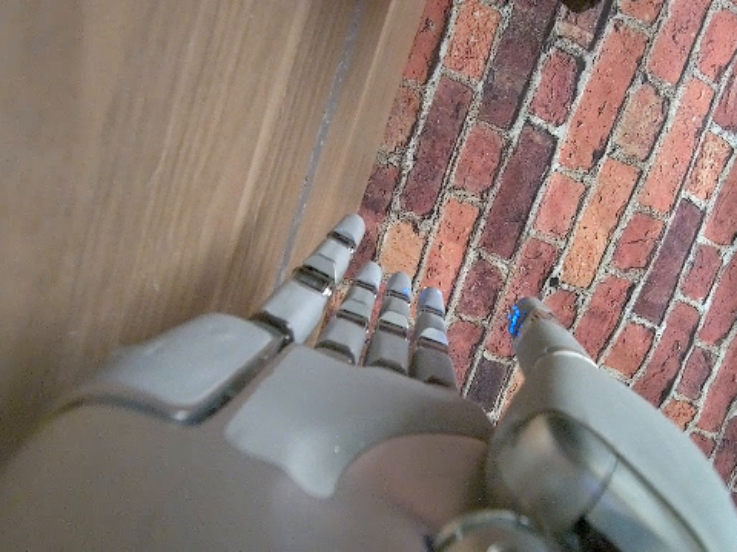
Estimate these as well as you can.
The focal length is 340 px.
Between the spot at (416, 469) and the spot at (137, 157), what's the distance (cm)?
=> 11.4 cm
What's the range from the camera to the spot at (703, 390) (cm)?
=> 52.3 cm
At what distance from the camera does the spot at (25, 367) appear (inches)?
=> 4.1 in
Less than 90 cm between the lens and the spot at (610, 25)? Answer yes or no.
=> Yes
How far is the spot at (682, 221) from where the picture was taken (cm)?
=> 48.0 cm
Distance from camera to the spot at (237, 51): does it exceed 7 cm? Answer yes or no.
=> Yes
